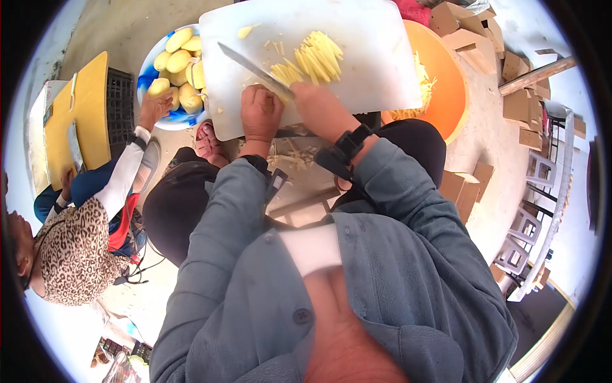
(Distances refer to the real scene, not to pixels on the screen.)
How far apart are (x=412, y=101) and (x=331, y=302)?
20.87 inches

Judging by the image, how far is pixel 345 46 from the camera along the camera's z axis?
1.249 feet

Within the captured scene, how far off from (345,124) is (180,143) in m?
0.648

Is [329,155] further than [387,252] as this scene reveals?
Yes

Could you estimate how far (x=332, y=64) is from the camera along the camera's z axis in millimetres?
377

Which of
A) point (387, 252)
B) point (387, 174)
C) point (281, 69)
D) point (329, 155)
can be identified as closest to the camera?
point (387, 252)

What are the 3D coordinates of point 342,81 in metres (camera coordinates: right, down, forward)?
(0.092, -0.244, 0.406)

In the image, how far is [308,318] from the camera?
0.130 metres

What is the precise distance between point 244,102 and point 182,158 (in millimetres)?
226

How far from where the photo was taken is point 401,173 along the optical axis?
0.900ft

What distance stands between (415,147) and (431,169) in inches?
2.14

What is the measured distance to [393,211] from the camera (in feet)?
0.961

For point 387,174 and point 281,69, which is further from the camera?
point 281,69

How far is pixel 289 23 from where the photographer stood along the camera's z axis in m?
0.345

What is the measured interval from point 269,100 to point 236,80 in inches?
3.85

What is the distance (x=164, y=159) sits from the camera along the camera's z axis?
24.88 inches

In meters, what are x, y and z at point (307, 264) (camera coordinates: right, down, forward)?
(0.004, 0.076, 0.179)

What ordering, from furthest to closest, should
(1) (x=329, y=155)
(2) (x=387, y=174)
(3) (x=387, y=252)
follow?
(1) (x=329, y=155) > (2) (x=387, y=174) > (3) (x=387, y=252)

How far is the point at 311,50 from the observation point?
14.18 inches

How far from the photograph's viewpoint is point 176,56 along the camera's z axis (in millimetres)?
430

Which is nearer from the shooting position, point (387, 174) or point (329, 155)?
point (387, 174)

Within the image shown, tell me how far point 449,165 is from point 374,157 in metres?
0.945

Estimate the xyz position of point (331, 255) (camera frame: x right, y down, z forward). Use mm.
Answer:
(28, 70, 188)
